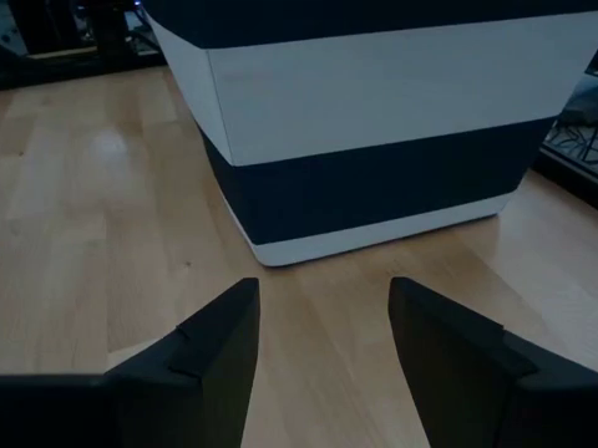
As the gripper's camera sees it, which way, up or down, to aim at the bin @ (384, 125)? up
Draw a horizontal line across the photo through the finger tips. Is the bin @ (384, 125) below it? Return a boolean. false
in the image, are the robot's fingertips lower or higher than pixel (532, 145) lower
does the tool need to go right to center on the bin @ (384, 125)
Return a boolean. true
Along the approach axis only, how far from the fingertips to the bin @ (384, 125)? 5.7 in
